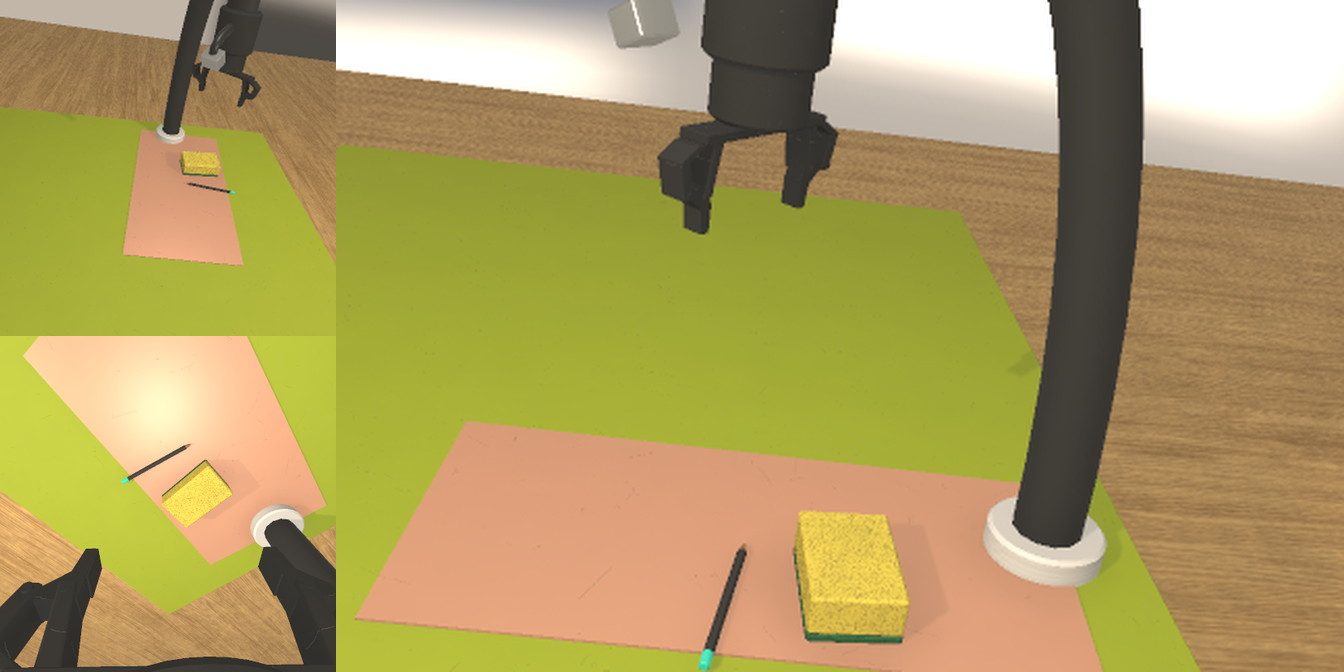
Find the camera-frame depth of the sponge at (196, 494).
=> The estimated depth of the sponge at (196, 494) from the camera is 34.3 cm.
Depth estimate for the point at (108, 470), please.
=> The point at (108, 470) is at a depth of 35.8 cm.
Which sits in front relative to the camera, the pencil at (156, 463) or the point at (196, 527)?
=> Depth-wise, of the pencil at (156, 463) and the point at (196, 527), the nearer is the pencil at (156, 463).
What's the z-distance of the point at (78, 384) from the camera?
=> The range from the camera to the point at (78, 384) is 29.4 cm.
